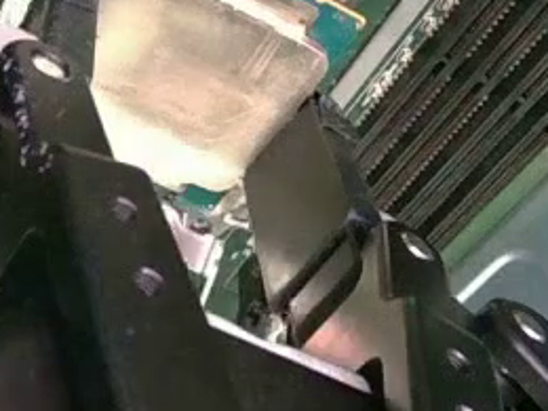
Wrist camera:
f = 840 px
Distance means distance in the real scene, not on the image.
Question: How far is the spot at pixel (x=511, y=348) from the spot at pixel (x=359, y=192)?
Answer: 1.3 in

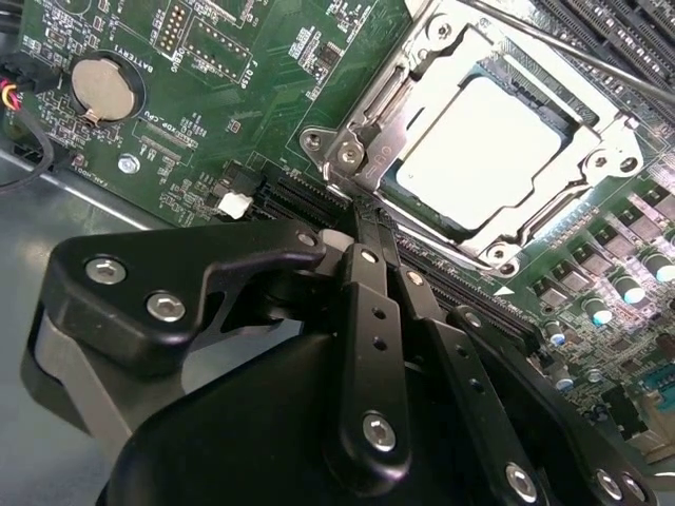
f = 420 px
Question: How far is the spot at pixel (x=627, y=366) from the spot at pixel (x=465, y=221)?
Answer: 4.8 in

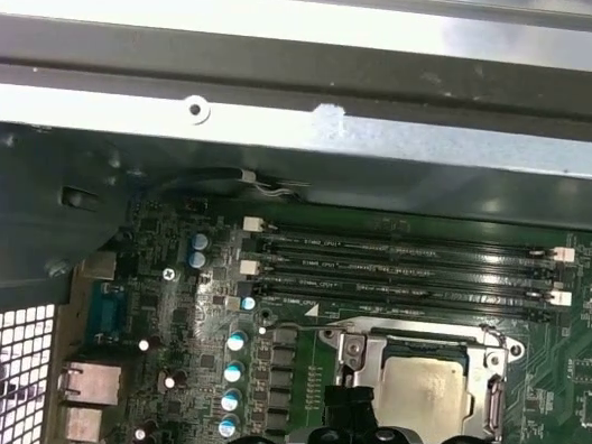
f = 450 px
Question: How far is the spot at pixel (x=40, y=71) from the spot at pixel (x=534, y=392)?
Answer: 9.4 in

